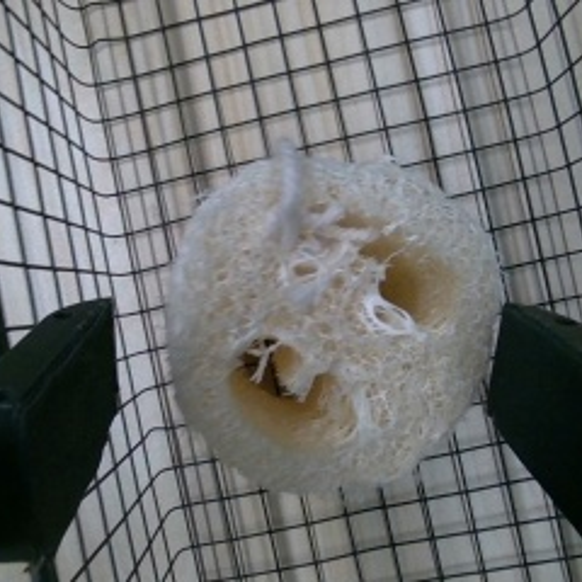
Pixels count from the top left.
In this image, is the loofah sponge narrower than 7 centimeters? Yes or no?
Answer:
Yes.
